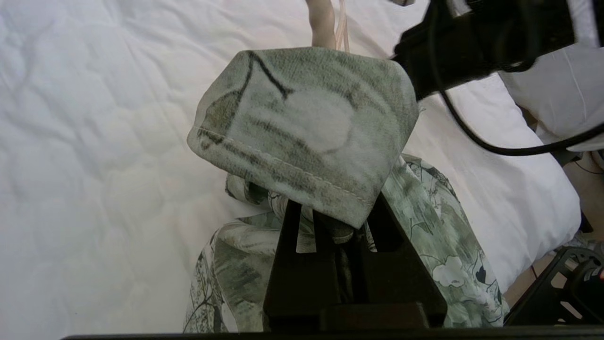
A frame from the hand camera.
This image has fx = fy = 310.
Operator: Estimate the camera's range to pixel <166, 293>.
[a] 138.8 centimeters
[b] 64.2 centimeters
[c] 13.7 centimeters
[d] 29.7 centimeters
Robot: d
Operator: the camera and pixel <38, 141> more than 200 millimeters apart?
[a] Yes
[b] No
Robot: a
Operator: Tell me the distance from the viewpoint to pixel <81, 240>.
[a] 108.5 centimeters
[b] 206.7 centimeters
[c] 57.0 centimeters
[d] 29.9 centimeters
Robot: d
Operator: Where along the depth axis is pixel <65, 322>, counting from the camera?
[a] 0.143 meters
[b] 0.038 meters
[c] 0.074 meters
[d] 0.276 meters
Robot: d
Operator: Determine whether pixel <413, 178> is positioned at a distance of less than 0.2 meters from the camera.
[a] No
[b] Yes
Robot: a
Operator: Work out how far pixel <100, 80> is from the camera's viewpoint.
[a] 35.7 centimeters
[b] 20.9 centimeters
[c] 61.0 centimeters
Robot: a
